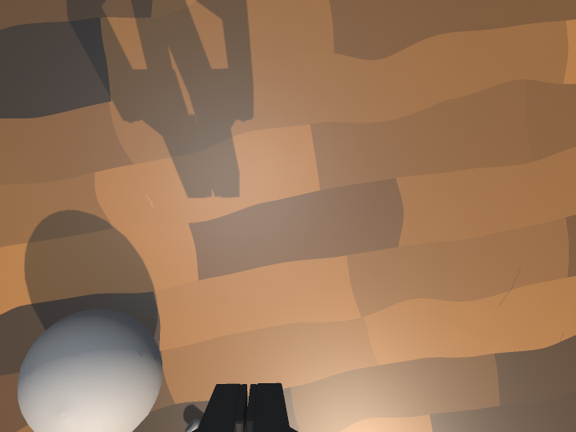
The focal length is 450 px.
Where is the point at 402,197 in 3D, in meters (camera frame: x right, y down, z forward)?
(0.054, -0.009, 0.215)

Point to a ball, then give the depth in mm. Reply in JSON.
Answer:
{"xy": [90, 374], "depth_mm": 169}

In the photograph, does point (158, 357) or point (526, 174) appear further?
point (526, 174)

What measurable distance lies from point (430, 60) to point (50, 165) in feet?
0.591

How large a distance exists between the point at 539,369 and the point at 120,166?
0.232m

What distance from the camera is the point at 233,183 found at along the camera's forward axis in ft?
0.693

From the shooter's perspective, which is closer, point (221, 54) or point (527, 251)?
point (221, 54)

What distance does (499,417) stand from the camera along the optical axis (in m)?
0.236

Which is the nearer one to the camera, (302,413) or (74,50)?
(74,50)

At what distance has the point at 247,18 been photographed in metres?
0.199

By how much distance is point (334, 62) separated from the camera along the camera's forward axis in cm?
20.4

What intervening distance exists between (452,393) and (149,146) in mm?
195

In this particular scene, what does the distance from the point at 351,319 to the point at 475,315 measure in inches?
2.46

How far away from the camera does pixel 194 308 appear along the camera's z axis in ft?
0.723

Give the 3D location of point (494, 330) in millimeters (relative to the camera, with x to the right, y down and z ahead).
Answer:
(104, 58, 228)

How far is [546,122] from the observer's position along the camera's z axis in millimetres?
212

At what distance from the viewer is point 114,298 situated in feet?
0.716

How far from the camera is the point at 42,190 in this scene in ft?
0.684
